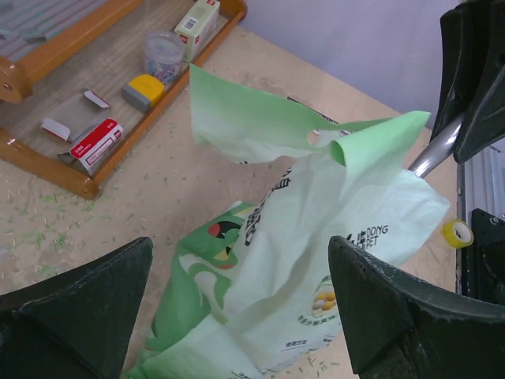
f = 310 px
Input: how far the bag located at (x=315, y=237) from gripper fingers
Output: 0.065 meters.
